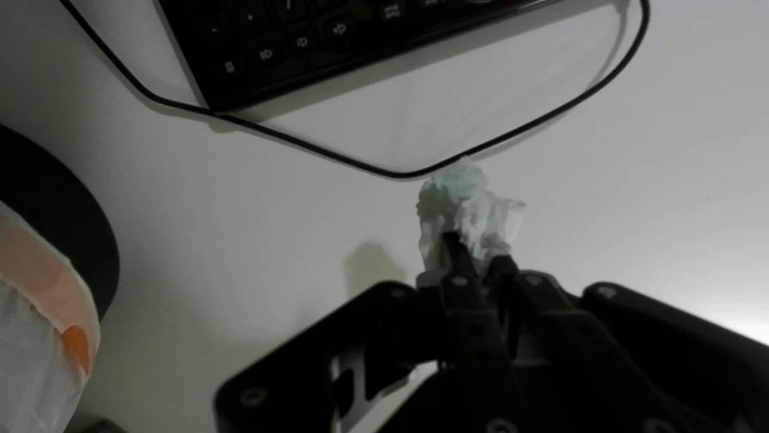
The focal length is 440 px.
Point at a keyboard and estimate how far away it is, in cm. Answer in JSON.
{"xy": [265, 47], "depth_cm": 21.5}
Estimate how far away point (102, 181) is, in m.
0.266
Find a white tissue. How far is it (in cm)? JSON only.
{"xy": [460, 208], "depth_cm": 15.6}
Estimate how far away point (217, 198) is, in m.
0.273
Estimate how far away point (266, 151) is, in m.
0.261
